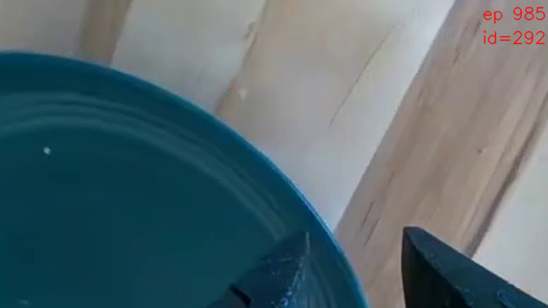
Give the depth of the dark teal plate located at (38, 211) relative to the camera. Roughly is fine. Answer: The dark teal plate located at (38, 211) is at a depth of 16cm.
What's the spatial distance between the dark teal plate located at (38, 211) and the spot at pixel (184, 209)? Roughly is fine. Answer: The dark teal plate located at (38, 211) and the spot at pixel (184, 209) sit about 5cm from each other.
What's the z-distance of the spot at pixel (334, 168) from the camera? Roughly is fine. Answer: The spot at pixel (334, 168) sits 15cm from the camera.
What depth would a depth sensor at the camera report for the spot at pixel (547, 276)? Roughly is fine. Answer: The spot at pixel (547, 276) has a depth from the camera of 14cm.
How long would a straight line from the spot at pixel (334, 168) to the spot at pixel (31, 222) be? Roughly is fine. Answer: Taking depth into account, the spot at pixel (334, 168) and the spot at pixel (31, 222) are 11cm apart.
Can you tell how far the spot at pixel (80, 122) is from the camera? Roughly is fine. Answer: The camera is separated from the spot at pixel (80, 122) by 15cm.
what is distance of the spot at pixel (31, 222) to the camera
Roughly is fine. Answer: The range from the camera to the spot at pixel (31, 222) is 17cm.
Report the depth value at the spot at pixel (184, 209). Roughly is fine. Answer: The camera is separated from the spot at pixel (184, 209) by 16cm.
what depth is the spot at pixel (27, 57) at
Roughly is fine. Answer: The camera is separated from the spot at pixel (27, 57) by 14cm.
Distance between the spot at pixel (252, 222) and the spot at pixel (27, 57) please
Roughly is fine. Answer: The distance from the spot at pixel (252, 222) to the spot at pixel (27, 57) is 8cm.
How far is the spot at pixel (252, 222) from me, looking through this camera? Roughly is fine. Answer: Relative to the camera, the spot at pixel (252, 222) sits at a depth of 15cm.
